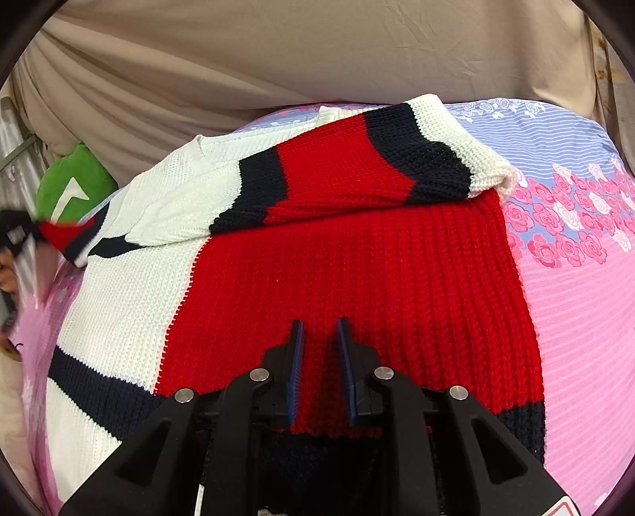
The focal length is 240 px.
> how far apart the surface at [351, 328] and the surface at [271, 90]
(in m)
0.378 meters
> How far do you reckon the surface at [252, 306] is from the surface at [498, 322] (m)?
0.132 meters
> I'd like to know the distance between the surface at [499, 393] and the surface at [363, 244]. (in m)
0.111 meters
